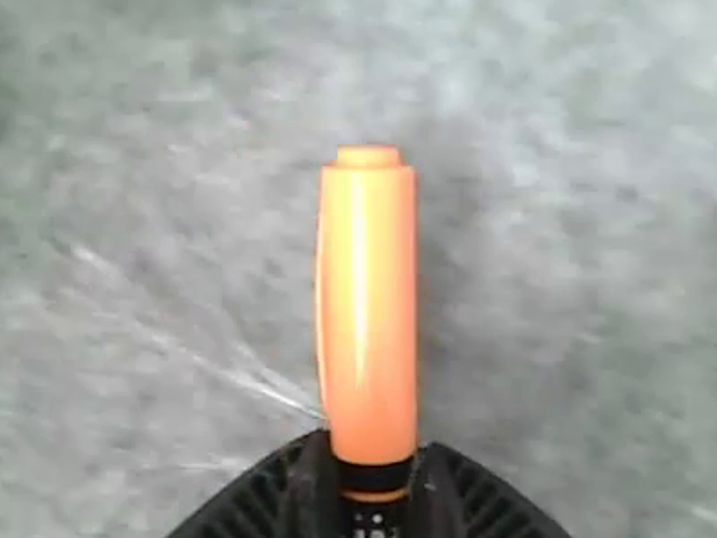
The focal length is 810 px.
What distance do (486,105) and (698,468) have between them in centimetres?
6.2

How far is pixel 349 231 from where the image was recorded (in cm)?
10.6

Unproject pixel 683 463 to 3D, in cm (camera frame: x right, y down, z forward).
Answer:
(4.9, 2.9, 11.7)

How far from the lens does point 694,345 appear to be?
0.115m

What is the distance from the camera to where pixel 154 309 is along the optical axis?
0.124 metres

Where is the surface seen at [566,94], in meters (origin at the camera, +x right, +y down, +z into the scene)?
(0.029, -0.024, 0.114)

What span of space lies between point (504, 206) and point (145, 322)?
0.056 m

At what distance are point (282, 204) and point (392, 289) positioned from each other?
0.93 inches

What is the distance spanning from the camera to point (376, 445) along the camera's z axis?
11.1cm

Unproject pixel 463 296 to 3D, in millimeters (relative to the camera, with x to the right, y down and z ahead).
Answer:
(15, 4, 119)

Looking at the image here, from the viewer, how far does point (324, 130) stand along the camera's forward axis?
0.119 metres

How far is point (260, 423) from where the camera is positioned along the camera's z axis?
0.124 m

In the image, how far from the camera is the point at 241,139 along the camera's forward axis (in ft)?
0.395

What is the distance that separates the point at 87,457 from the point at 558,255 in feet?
0.253

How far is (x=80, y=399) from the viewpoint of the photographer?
12.6 cm

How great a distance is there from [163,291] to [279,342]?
0.060 ft

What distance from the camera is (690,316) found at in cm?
11.5
